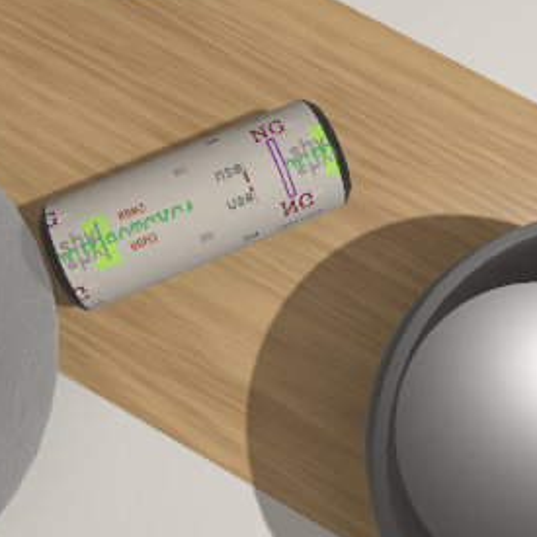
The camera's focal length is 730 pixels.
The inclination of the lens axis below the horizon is 85°.
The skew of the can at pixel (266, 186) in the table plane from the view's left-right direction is 23°.
